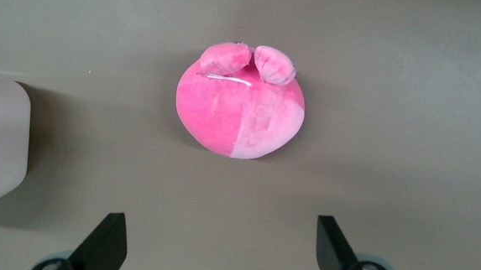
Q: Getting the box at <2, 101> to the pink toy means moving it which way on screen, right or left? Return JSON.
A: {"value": "right"}
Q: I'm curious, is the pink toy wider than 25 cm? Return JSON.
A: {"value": false}
